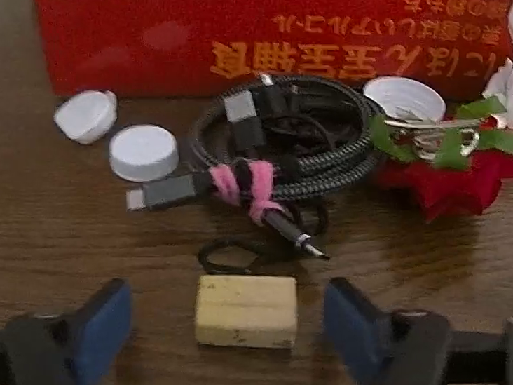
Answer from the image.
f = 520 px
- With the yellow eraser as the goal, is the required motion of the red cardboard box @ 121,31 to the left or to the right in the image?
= right
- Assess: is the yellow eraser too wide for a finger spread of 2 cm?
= yes
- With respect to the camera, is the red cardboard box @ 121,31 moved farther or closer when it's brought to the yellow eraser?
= closer
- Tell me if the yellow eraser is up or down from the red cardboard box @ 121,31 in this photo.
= down
